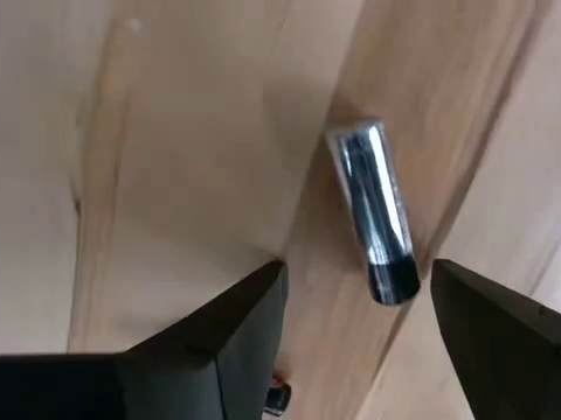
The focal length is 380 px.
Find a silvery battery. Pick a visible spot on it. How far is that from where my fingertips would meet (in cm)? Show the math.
Where the fingertips would meet: pixel (363, 275), depth ≈ 10.9 cm
Silvery battery: pixel (373, 228), depth ≈ 9.1 cm
Forward = object depth − fingertip depth = 9.1 − 10.9 = -1.8 cm
Right of the fingertips ≈ 0.1 cm
Down from the fingertips ≈ -1.4 cm
Total distance = √(forward² + right² + down²) = √((-1.8)² + 0.1² + (-1.4)²) = 2.3 cm
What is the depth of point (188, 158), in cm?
8.8
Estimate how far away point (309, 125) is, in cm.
8.8
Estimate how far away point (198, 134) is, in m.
0.086
